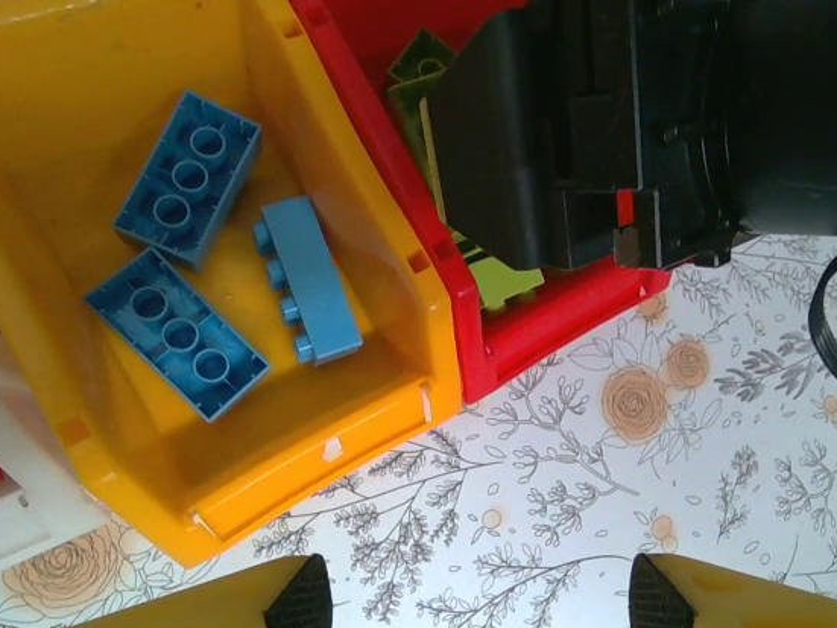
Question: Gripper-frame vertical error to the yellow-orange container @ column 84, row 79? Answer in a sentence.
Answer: From the hand camera's perspective, the yellow-orange container is offset from the gripper centerline by 7.2 centimetres up.

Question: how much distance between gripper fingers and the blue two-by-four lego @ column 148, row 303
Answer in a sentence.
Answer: Distance from the claw tips to the blue two-by-four lego @ column 148, row 303 is estimated at 18.5 centimetres.

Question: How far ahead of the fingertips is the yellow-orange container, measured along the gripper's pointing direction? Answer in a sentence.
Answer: Looking down the gripper's axis, the fingertips are behind the yellow-orange container by 15.1 centimetres.

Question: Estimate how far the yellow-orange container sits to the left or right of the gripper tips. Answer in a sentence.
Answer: Compared with the fingertips, the yellow-orange container sits off to the side by 13.3 centimetres left.

